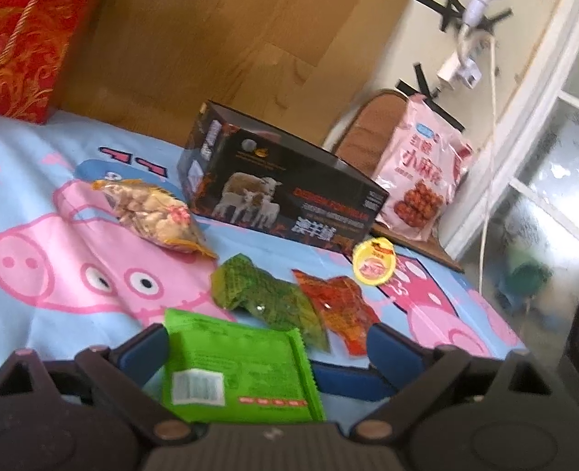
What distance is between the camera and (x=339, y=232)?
0.35 m

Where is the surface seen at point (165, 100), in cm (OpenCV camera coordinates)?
(-16.9, -18.8, 42.5)

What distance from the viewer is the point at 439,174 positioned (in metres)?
0.55

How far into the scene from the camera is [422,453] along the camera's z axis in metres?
0.05

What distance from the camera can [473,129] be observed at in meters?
0.67

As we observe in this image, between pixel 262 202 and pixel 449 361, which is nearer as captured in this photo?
pixel 449 361

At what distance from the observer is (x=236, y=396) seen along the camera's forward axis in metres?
0.13

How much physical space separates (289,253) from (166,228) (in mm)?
135

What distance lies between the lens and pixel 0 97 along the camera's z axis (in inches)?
9.39

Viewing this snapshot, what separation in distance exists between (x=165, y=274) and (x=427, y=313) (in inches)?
11.46

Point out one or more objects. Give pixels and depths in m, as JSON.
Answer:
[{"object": "pink snack bag", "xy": [420, 171], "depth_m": 0.532}]

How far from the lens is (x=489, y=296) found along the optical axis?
2.280 feet

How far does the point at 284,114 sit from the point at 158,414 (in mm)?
498

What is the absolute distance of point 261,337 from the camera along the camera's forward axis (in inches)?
6.62

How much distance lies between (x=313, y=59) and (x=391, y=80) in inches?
6.44

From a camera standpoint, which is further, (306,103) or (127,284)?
(306,103)

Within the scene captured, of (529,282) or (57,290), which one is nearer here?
(57,290)

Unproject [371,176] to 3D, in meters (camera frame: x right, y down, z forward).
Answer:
(0.139, -0.099, 0.561)
